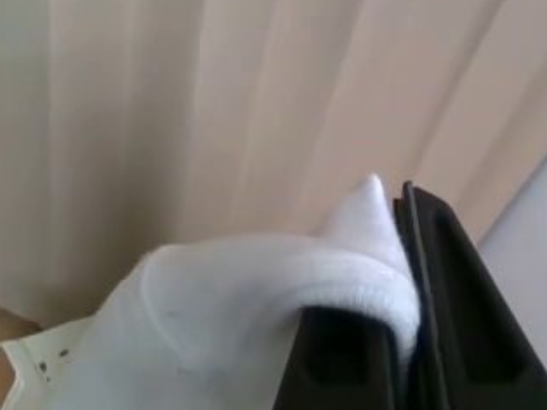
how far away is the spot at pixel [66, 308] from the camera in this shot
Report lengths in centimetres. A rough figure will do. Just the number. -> 107
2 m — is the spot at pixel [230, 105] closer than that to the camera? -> yes
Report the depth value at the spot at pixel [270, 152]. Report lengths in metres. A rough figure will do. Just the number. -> 0.87
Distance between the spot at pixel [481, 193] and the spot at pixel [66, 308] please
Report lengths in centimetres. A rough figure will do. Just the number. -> 77
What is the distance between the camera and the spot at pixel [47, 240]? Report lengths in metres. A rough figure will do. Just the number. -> 0.94
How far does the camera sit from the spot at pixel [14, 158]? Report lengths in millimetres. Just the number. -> 805
